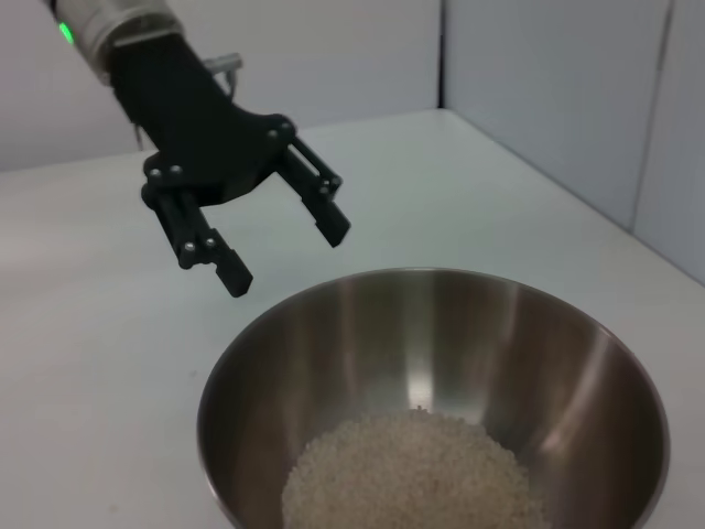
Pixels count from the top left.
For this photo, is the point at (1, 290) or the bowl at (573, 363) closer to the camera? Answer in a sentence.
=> Between the point at (1, 290) and the bowl at (573, 363), the one that comes first in depth is the bowl at (573, 363).
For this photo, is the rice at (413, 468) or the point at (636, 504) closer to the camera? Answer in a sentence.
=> Between the rice at (413, 468) and the point at (636, 504), the one that comes first in depth is the point at (636, 504).
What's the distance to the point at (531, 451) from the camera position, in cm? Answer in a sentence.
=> The point at (531, 451) appears at a camera distance of 38.2 centimetres.
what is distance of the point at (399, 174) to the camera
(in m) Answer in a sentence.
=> The point at (399, 174) sits 0.754 metres from the camera.
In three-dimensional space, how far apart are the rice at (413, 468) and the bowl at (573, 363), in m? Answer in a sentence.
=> The segment joining the rice at (413, 468) and the bowl at (573, 363) has a length of 0.110 metres.
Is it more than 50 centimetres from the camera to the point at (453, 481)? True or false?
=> False.
